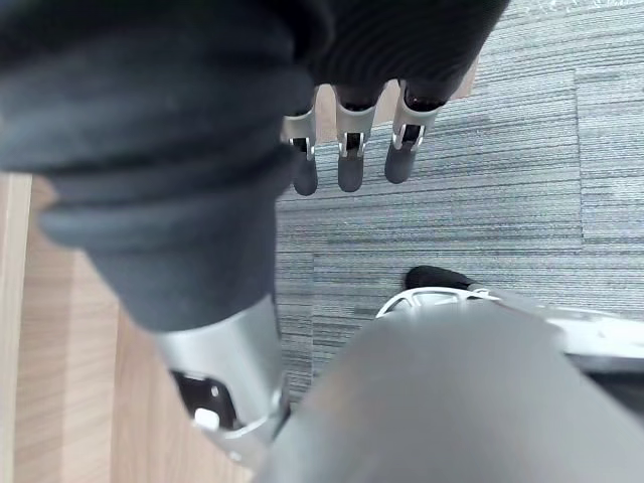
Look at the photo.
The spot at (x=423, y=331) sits 5.0 inches from the camera.
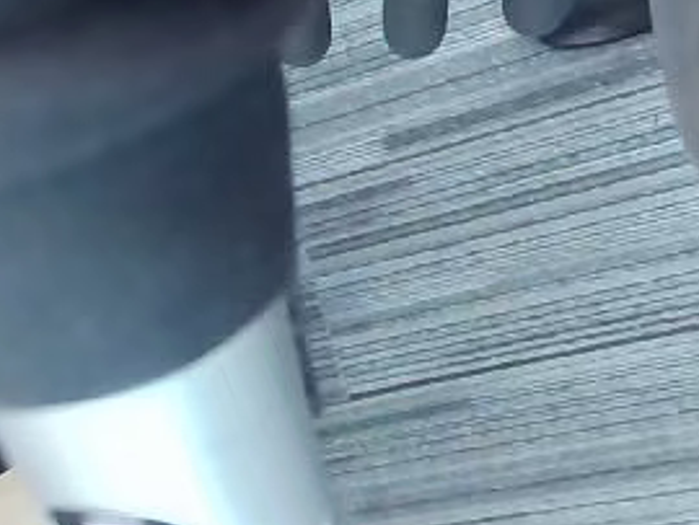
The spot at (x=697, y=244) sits 22.4 inches from the camera.
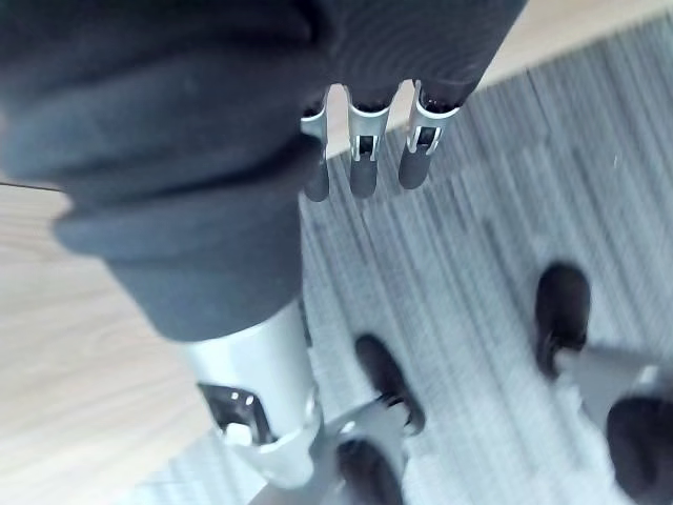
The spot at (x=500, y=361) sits 23.0 inches from the camera.
